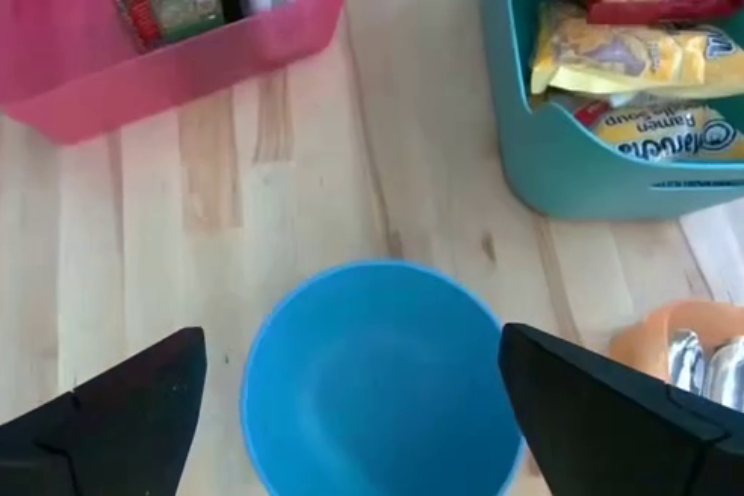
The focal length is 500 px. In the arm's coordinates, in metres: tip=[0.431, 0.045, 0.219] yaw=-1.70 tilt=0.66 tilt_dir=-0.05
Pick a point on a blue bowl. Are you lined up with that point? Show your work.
Blue bowl: at (383, 396)
Where the gripper would land if lowered vertically: (354, 399)
Error right in the image ≈ 0.019 m
Error up in the image ≈ 0.001 m
Image right, in the arm's axes = (cos(yaw), sin(yaw)) = (cos(-1.70), sin(-1.70)) = (-0.129, -0.992)
Image up, in the arm's axes = (-sin(yaw), cos(yaw)) = (0.992, -0.129)
Move = error right · image right + error up · image up = 0.019 · (-0.129, -0.992) + 0.001 · (0.992, -0.129) = (-0.001, -0.019) m
New position = tip + move = (0.431, 0.045) + (-0.001, -0.019) = (0.430, 0.026) m
Distance to move = √((-0.001)² + (-0.019)²) = 0.019 m
Lined up (within 0.02 m)? 0.019 < 0.02, so yes
